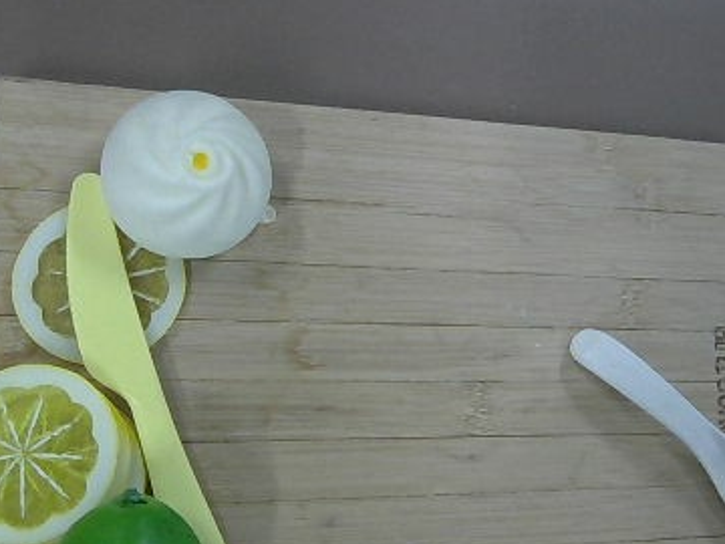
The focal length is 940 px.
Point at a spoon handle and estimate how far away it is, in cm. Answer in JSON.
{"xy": [597, 351], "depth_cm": 39.6}
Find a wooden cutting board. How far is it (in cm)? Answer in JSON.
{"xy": [468, 532], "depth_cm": 38.1}
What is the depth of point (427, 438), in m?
0.38
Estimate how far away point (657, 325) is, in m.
0.42
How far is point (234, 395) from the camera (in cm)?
35.6
